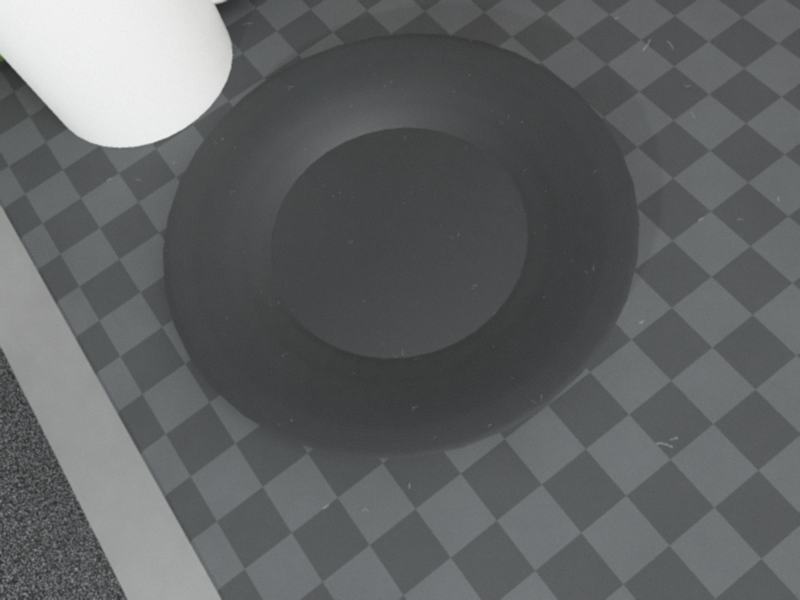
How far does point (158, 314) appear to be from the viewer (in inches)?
11.41

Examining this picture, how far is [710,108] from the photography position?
294mm

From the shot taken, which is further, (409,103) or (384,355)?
(409,103)

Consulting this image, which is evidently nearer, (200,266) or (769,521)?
(769,521)

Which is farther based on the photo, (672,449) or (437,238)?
(437,238)

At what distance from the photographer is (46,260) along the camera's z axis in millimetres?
307

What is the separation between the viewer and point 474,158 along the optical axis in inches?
11.60

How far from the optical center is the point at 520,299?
265 millimetres

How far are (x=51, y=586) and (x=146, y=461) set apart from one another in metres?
0.744

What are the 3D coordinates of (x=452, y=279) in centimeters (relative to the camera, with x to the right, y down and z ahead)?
(2.0, -0.8, 27.4)

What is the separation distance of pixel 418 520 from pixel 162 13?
21.7cm

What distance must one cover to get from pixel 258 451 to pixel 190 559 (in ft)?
2.868

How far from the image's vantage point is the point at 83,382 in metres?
1.167

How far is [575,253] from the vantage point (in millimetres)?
264

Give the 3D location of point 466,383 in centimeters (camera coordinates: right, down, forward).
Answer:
(2.3, 2.9, 25.0)

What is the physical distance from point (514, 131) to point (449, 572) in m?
0.171

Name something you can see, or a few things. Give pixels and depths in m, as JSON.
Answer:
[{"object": "plate", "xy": [401, 246], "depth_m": 0.283}]

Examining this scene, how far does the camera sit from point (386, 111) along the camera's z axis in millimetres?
306
